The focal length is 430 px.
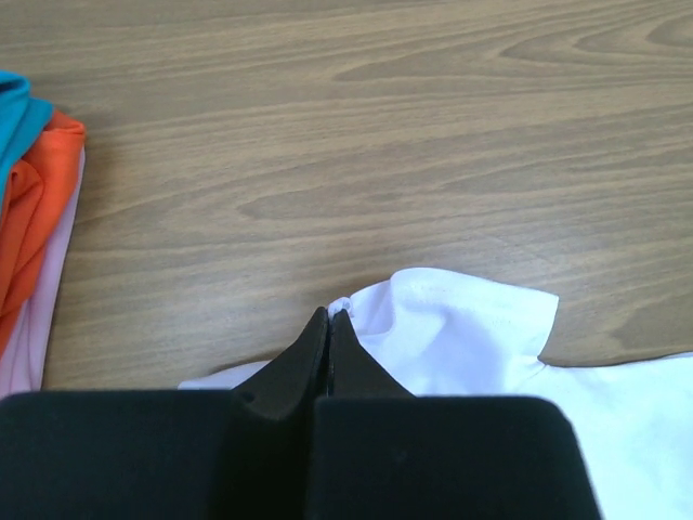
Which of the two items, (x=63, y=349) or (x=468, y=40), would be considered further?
(x=468, y=40)

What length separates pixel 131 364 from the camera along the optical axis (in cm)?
22.3

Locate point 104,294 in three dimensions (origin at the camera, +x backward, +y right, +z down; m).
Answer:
(-0.225, -0.131, 0.015)

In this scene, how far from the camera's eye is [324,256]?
232 millimetres

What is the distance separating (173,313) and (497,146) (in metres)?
0.202

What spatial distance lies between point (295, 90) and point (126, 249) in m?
0.127

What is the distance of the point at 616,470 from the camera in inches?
8.93

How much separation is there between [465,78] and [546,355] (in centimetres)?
16.4

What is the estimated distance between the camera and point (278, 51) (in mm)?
238

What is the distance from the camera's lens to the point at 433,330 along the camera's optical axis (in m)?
0.223

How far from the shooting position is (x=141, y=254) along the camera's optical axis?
0.227 m

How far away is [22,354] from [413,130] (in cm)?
23.4

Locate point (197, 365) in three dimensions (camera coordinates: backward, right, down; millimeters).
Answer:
(-225, -81, 53)

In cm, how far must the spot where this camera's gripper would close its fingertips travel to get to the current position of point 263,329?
8.9

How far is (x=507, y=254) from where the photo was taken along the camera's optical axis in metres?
0.237

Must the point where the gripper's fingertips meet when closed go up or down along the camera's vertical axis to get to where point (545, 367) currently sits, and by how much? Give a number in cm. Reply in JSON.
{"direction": "down", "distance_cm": 3.7}

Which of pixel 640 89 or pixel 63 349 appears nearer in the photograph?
pixel 63 349

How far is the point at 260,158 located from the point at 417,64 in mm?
105

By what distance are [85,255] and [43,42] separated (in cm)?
12.1

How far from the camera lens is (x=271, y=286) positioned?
0.229 m

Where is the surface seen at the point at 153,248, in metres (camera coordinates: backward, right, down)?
(-0.228, -0.106, -0.009)

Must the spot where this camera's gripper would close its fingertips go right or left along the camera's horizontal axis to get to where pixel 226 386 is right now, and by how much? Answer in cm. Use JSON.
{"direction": "left", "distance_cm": 5.8}

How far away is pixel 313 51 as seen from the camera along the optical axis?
0.239 metres

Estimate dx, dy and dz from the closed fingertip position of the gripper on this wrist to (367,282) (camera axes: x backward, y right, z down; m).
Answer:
(-0.083, 0.016, -0.009)
